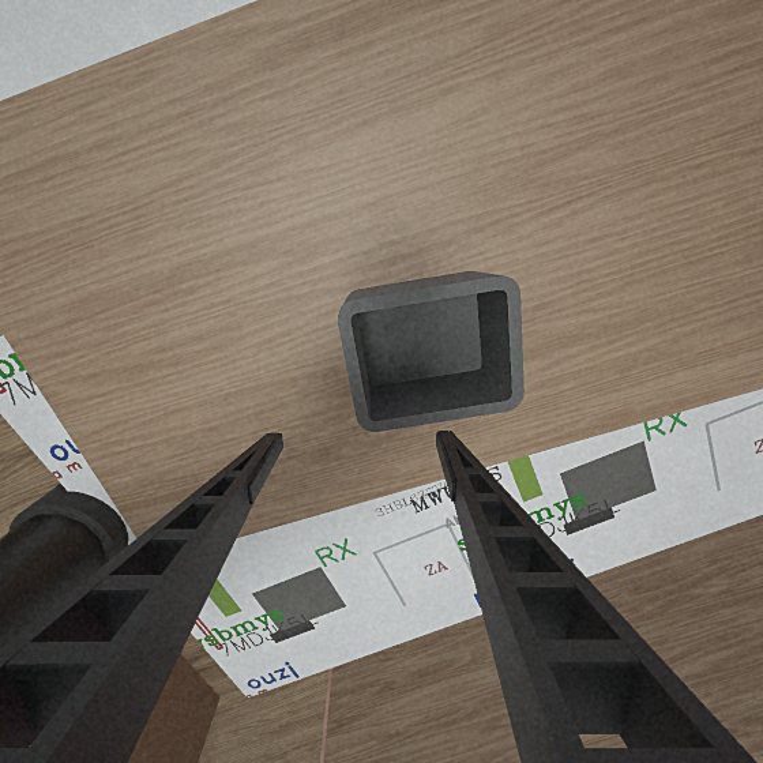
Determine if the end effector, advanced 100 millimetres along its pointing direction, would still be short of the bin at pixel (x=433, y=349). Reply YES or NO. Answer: YES
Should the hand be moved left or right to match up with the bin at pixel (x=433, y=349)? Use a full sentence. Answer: To grasp the bin at pixel (x=433, y=349), the jaws have to slide right.
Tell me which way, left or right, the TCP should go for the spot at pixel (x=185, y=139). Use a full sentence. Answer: From the hand's current position, the spot at pixel (x=185, y=139) is to the left.
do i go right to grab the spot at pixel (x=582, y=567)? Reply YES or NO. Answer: YES
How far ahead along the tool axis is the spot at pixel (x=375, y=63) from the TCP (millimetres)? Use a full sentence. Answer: Ignoring sideways offset, the spot at pixel (x=375, y=63) is ahead of the fingertips along the gripper's pointing direction by 169 millimetres.
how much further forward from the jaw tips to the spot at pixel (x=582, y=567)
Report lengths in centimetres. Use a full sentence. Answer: The forward offset of the spot at pixel (x=582, y=567) from the gripper's fingertips along the gripper's pointing direction is 18.3 centimetres.
